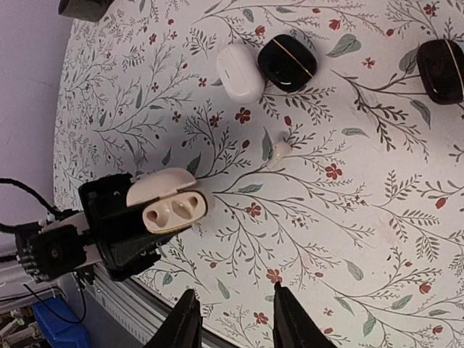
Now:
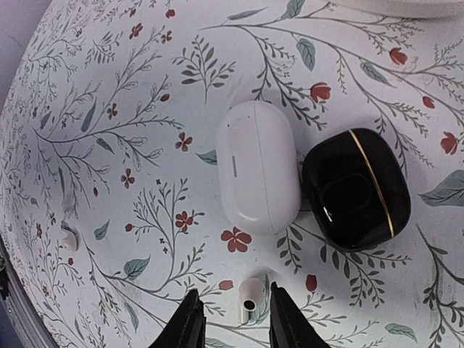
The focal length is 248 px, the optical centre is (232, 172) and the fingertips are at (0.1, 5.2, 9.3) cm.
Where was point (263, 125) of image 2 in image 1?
[233, 52]
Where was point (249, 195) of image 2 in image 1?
[237, 83]
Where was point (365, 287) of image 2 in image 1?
[317, 111]
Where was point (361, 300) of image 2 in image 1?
[318, 120]
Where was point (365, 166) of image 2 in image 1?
[281, 49]
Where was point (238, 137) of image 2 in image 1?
[225, 61]
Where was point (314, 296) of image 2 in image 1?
[292, 127]
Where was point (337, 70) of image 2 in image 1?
[265, 16]
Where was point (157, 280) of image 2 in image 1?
[208, 165]
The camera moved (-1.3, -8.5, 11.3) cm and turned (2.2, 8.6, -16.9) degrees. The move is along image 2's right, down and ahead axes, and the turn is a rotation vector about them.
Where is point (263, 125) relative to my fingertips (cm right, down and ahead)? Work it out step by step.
Same point in image 1: (233, 52)
Lens distortion: too large to triangulate
Depth by eye ≈ 11.1 cm
Right of the camera = (x - centre x) * depth / focal length = (263 - 232) * 11.1 / 248 = 1.4 cm
Down from the camera = (y - centre y) * depth / focal length = (125 - 172) * 11.1 / 248 = -2.1 cm
Offset = (right, down, depth) - fingertips = (1.4, -2.1, 11.1) - (0.1, 5.2, 9.3) = (1.3, -7.3, 1.8) cm
Would closing now pinch that exact spot? no
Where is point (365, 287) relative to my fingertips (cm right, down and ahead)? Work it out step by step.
Same point in image 1: (317, 111)
Lens distortion: too large to triangulate
Depth by eye ≈ 10.5 cm
Right of the camera ≈ 6.8 cm
Down from the camera ≈ 5.9 cm
Offset = (right, down, depth) - fingertips = (6.8, 5.9, 10.5) - (0.1, 5.2, 9.3) = (6.7, 0.7, 1.2) cm
Would closing now pinch that exact spot? no
